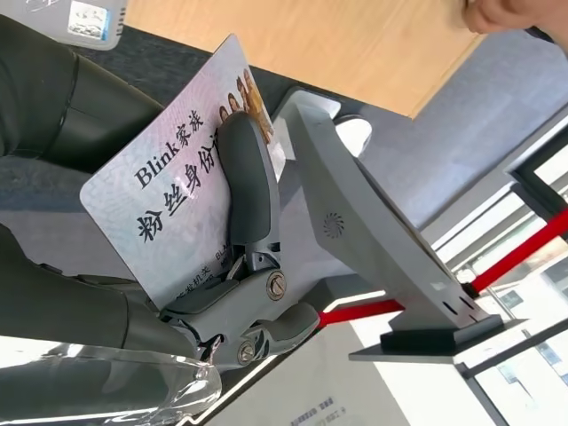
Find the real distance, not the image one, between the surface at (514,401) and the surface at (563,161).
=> Approximately 198.4 centimeters
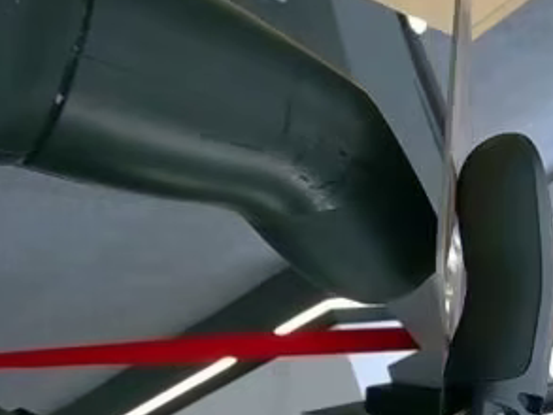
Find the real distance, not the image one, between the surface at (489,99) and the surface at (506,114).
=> Approximately 20.6 centimeters
